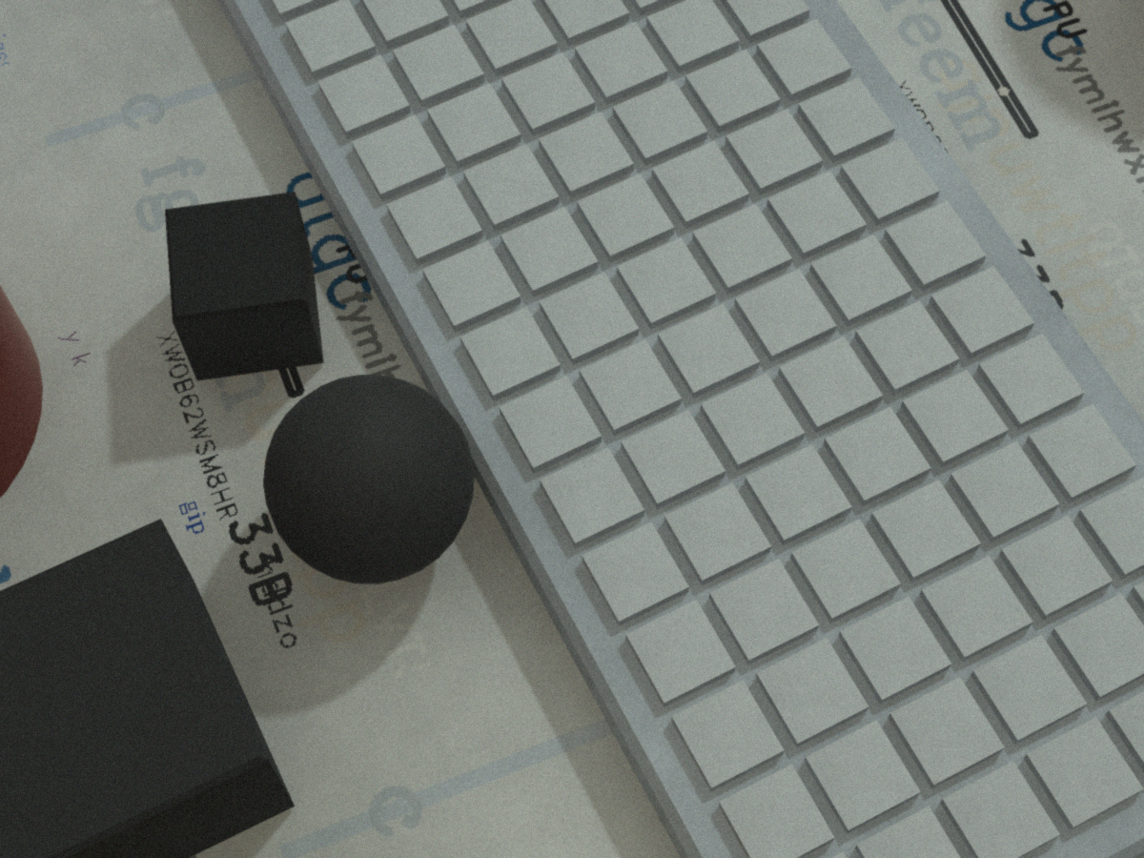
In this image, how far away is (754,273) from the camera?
0.404m

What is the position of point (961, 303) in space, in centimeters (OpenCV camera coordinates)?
(8.4, -2.7, 40.1)

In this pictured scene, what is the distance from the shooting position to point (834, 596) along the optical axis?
1.218 feet

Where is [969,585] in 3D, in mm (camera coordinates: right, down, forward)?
(80, 31, 372)

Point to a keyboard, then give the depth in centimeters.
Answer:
(752, 410), 39.0 centimeters

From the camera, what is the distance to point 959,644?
14.43 inches

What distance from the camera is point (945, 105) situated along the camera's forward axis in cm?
44.4

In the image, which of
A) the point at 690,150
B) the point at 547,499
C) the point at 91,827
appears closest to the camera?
the point at 91,827

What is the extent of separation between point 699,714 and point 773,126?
14.0cm

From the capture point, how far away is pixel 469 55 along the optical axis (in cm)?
43.1

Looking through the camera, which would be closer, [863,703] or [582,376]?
[863,703]

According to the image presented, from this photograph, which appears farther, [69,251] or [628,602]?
[69,251]

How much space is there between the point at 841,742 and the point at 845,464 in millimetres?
59

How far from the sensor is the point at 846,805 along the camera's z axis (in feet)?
1.157

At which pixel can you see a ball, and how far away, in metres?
(368, 479), 0.358 metres

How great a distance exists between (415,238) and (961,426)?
0.411 feet

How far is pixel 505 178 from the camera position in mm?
416

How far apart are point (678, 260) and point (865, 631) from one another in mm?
93

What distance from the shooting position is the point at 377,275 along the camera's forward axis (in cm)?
41.0
